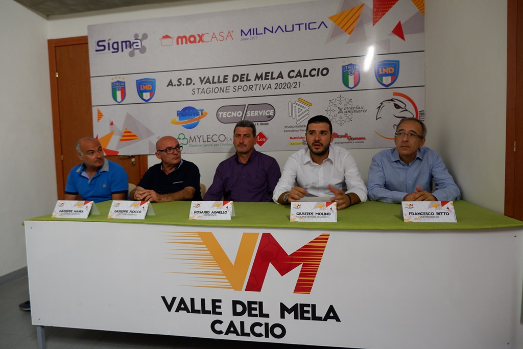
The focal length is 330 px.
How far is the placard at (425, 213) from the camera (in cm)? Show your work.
Opposite edges: (402, 211), (454, 211)
Real size ~ 23.3 cm
Size in the image = 454 - 402 = 52 px
Depth = focal length * real size / size in the image = 330 * 23.3 / 52 = 147.9 cm
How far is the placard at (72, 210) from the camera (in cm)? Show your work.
Opposite edges: (53, 211), (99, 212)
Real size ~ 25.2 cm
Size in the image = sqrt((99 - 53)**2 + (212 - 211)**2) = 46 px
Depth = focal length * real size / size in the image = 330 * 25.2 / 46 = 180.8 cm
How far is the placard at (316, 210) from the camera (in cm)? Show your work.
Opposite edges: (290, 211), (336, 212)
Real size ~ 21.6 cm
Size in the image = sqrt((336 - 290)**2 + (212 - 211)**2) = 46 px
Depth = focal length * real size / size in the image = 330 * 21.6 / 46 = 155.0 cm
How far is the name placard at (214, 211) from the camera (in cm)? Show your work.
Opposite edges: (189, 210), (234, 210)
Real size ~ 22.2 cm
Size in the image = 234 - 189 = 45 px
Depth = focal length * real size / size in the image = 330 * 22.2 / 45 = 162.8 cm
